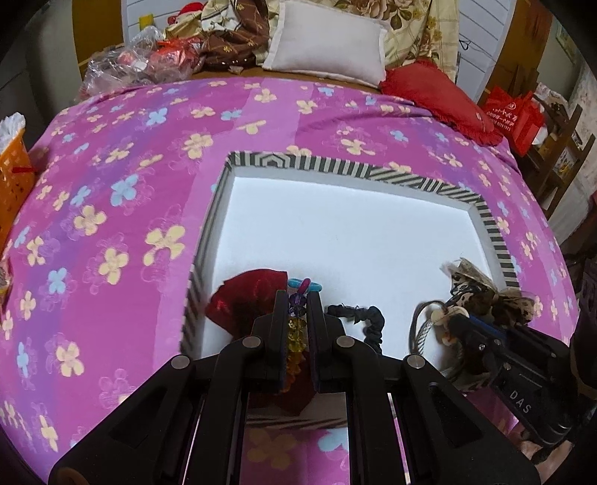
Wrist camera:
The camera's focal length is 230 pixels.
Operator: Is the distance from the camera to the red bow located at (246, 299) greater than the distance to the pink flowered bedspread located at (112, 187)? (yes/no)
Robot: no
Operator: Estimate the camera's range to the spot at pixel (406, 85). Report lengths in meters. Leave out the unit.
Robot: 0.512
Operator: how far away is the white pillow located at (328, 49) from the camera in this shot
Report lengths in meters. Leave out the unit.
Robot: 0.528
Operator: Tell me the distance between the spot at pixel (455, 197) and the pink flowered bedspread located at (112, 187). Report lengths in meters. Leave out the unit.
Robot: 0.427
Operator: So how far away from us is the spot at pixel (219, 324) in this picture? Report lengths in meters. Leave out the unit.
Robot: 0.156
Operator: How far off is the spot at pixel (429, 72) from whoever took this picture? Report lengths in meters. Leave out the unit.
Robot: 0.501
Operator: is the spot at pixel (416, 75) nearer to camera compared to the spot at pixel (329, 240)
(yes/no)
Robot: no
